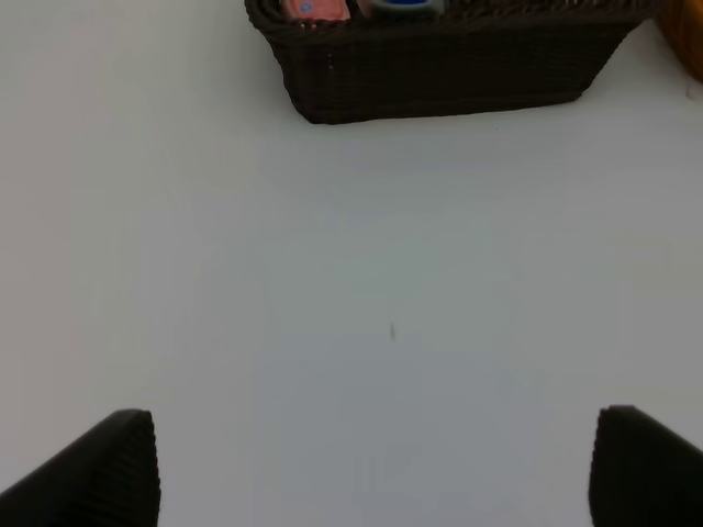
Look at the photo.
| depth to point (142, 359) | 396 millimetres |
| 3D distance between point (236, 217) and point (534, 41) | 240 millimetres |
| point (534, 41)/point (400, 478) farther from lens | point (534, 41) |
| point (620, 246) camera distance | 462 millimetres |
